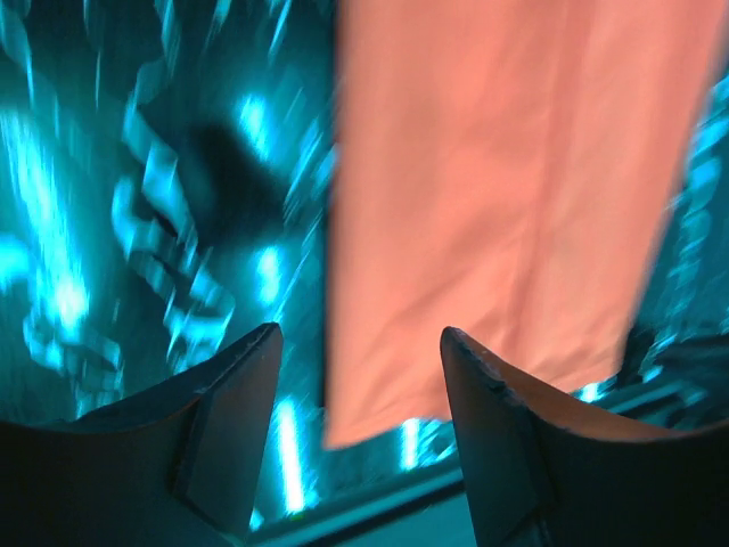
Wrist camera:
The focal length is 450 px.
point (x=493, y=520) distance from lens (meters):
0.090
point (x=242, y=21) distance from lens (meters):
0.156
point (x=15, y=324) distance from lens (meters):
0.162
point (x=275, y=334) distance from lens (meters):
0.139
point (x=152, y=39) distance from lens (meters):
0.147
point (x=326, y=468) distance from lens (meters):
0.256
